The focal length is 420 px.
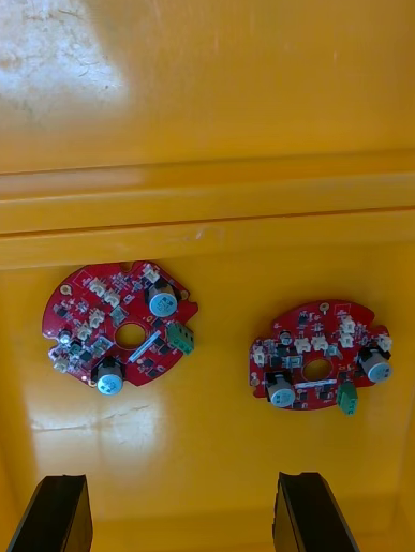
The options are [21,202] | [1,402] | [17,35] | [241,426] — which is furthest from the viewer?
[241,426]

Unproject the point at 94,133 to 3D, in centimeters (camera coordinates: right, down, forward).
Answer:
(-6.2, -7.8, 22.9)

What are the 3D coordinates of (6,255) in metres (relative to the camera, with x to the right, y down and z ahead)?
(-0.089, -0.009, 0.182)

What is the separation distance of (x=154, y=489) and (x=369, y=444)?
16.7cm

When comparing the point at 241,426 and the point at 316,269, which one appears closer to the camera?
the point at 316,269

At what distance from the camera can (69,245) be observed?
0.602 ft

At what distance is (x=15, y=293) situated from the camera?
0.250 m

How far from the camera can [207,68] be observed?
225 millimetres

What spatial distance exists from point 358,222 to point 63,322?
17.1cm

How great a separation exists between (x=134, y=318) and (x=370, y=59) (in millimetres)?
196

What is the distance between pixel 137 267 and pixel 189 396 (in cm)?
10.3

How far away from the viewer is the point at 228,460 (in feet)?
1.027

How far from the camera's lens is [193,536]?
33.5 cm

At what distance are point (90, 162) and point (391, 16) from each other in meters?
0.177

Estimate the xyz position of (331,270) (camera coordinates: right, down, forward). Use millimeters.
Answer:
(78, -3, 268)

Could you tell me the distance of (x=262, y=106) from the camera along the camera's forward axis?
0.767 ft

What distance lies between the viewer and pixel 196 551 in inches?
13.32

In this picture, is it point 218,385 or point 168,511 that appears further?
point 168,511

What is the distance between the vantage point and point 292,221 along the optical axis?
19.0 cm

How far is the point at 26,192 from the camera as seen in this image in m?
0.187

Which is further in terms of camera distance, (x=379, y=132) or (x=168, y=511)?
(x=168, y=511)

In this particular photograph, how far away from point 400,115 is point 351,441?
22.7 cm

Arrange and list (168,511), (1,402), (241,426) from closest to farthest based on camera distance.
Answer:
1. (1,402)
2. (241,426)
3. (168,511)
